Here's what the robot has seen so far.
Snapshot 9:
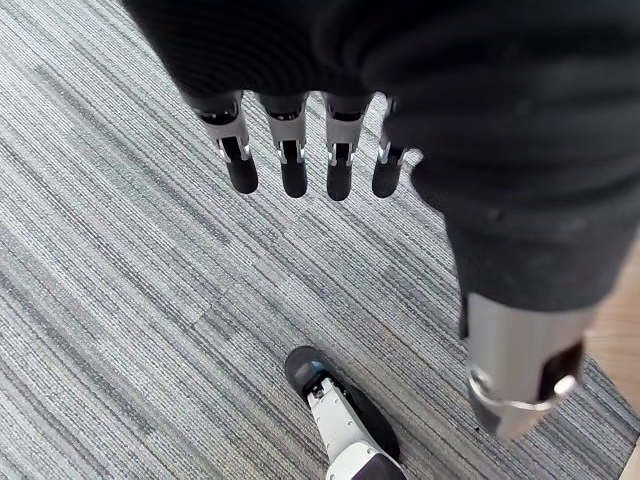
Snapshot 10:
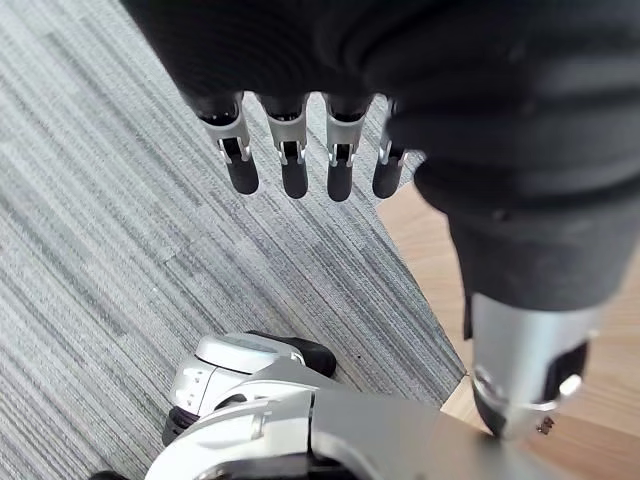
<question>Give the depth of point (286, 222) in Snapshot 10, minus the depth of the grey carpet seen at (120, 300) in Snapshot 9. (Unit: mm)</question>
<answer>209 mm.</answer>
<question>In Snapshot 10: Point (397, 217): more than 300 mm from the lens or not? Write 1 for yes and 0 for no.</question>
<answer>1</answer>
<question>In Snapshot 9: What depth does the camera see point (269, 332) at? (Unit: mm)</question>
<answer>429 mm.</answer>
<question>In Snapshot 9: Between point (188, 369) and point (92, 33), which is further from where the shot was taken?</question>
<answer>Point (92, 33).</answer>
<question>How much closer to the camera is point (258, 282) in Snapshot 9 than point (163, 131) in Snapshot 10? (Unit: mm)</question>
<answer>146 mm.</answer>
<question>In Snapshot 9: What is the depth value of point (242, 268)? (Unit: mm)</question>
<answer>446 mm.</answer>
